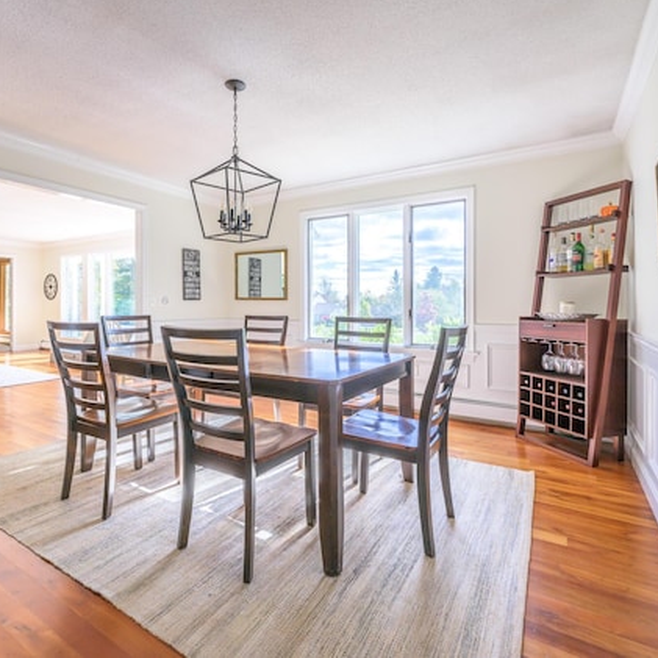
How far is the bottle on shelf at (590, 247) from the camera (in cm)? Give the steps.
Edges: (590, 225), (590, 270)
Physical size ≈ 34.5 cm
Size in pixels = 270 − 225 = 45 px
Focal length ≈ 450 px
Distance = focal length × physical size ÷ size in pixels = 450 × 34.5 ÷ 45 = 345.0 cm
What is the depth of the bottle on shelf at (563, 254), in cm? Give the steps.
Edges: (562, 236), (562, 272)
Physical size ≈ 26.9 cm
Size in pixels = 272 − 236 = 36 px
Distance = focal length × physical size ÷ size in pixels = 450 × 26.9 ÷ 36 = 336.2 cm
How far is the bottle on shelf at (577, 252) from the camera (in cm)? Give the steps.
Edges: (579, 232), (577, 272)
Physical size ≈ 29.0 cm
Size in pixels = √((579 − 577)² + (272 − 232)²) = 40 px
Distance = focal length × physical size ÷ size in pixels = 450 × 29.0 ÷ 40 = 326.2 cm
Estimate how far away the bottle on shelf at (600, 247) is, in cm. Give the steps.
Edges: (599, 226), (599, 268)
Physical size ≈ 29.8 cm
Size in pixels = 268 − 226 = 42 px
Distance = focal length × physical size ÷ size in pixels = 450 × 29.8 ÷ 42 = 319.3 cm
